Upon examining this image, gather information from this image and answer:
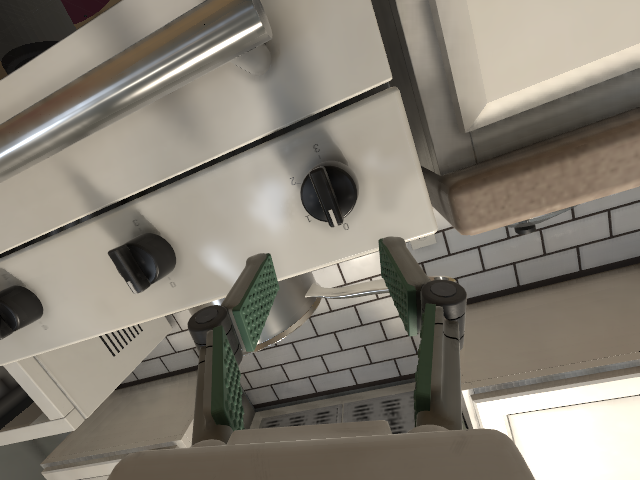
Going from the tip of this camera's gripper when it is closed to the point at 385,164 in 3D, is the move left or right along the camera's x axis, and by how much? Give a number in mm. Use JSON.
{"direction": "right", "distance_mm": 39}

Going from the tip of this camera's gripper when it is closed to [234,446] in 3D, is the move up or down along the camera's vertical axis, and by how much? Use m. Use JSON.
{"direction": "down", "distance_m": 0.022}

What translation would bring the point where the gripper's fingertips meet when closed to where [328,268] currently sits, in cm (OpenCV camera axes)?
(2.3, 7.1, 74.8)

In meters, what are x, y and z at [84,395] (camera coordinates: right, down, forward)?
(-0.586, 0.387, 0.720)

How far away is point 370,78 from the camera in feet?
0.551

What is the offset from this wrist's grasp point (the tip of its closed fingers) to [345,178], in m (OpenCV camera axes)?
(0.012, -0.055, 0.016)

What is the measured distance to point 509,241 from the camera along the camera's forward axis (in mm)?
806

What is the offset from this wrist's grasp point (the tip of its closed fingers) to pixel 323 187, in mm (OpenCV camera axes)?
(-2, -48, 9)

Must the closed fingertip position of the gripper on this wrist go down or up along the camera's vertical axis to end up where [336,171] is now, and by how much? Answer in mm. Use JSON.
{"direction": "up", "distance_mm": 59}

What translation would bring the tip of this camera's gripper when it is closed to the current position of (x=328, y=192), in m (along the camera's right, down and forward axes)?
(0.001, -0.045, 0.009)

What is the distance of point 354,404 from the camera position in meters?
1.011

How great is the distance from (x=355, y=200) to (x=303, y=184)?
0.110ft

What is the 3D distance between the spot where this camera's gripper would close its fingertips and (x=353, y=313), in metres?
0.830

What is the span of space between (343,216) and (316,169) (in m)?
0.035

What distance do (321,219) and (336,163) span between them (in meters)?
0.036

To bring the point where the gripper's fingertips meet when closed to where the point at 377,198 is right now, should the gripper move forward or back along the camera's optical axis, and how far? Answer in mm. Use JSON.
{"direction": "forward", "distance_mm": 40}

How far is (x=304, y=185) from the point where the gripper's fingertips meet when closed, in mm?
57

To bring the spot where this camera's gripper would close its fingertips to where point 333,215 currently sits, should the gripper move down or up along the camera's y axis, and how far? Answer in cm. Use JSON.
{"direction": "up", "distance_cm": 3.2}

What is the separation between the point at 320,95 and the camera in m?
0.174

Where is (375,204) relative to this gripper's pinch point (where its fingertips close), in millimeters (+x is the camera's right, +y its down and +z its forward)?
(35, -42, 41)
